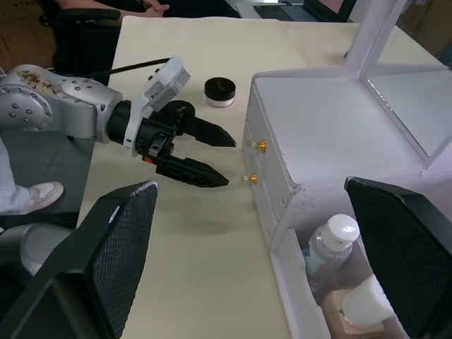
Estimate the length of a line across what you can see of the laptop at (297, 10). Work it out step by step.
Physical size ≈ 35.3 cm
Endpoints: (256, 10), (351, 10)
Apparent size = 351 − 256 = 95 px
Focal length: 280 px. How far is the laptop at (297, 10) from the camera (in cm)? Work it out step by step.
Distance from the camera = focal length × physical size / apparent size = 280 × 35.3 / 95 = 104.0 cm
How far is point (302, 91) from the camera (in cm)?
30.3
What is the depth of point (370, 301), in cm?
17.6
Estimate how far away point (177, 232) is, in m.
0.309
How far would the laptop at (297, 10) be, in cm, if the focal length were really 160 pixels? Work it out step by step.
Distance from the camera = focal length × physical size / apparent size = 160 × 35.3 / 95 = 59.5 cm
